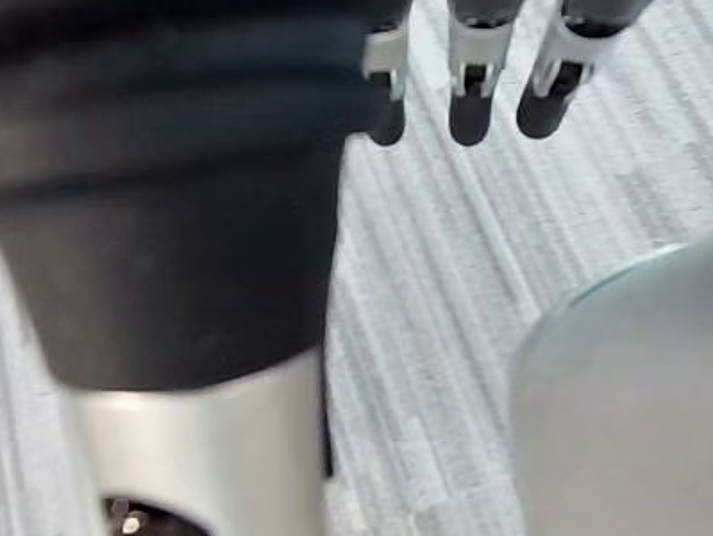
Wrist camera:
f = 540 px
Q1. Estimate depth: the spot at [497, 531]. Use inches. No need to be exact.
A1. 22 in

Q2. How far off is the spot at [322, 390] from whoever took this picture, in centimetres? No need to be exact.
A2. 7 cm

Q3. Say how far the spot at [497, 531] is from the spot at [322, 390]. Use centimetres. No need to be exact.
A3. 58 cm

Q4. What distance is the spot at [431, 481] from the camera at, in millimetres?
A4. 604 mm

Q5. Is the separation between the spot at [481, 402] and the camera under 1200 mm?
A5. yes

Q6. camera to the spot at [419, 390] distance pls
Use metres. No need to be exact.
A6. 0.63 m

